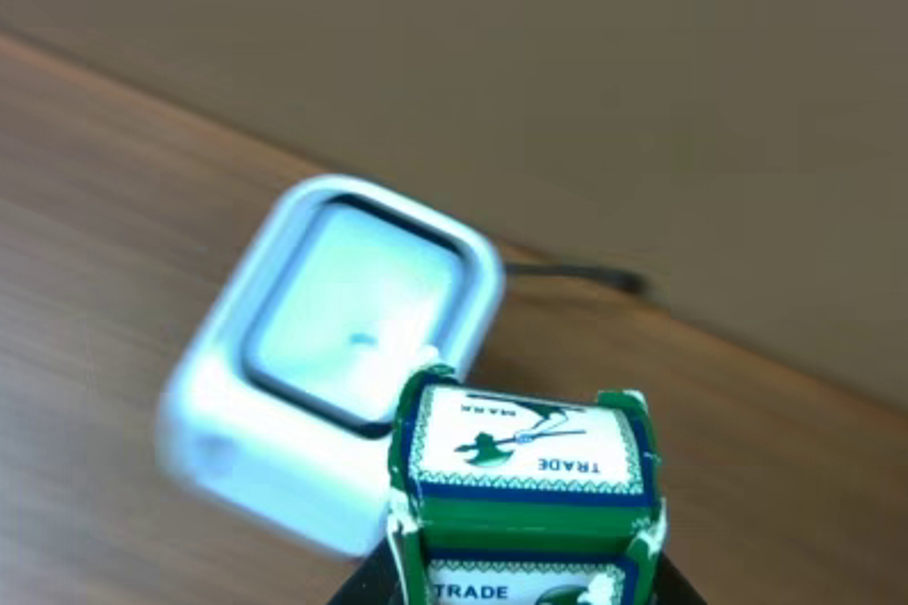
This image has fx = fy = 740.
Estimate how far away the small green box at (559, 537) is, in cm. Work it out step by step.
Physical span ≈ 2.7 cm
Edge pixels: (391, 533), (662, 541)
Span in pixels = √((662 - 391)² + (541 - 533)²) = 271 px
Distance = focal length · physical span / span in pixels = 740 · 2.7 / 271 = 7.4 cm
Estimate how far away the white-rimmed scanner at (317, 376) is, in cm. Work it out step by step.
Physical span ≈ 13.9 cm
Edge pixels: (249, 510), (408, 199)
Span in pixels = √((408 - 249)² + (510 - 199)²) = 349 px
Distance = focal length · physical span / span in pixels = 740 · 13.9 / 349 = 29.5 cm
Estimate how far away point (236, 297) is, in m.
0.278
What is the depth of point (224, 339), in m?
0.271
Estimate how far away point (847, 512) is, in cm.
37.3
